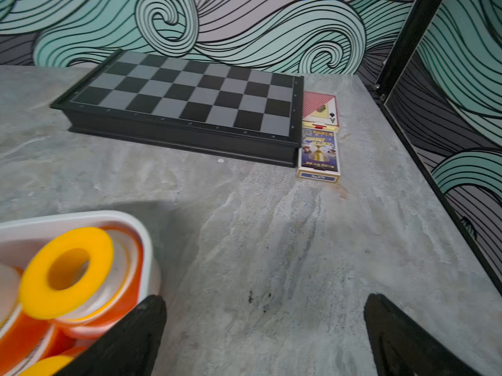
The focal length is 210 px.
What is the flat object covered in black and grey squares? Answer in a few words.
A chessboard
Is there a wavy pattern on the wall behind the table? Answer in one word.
Yes
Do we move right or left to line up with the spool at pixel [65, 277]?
left
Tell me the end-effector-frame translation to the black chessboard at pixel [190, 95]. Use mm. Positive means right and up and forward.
(-117, 58, 300)
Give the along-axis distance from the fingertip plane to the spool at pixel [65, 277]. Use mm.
46
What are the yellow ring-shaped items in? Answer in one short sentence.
They are in a white container.
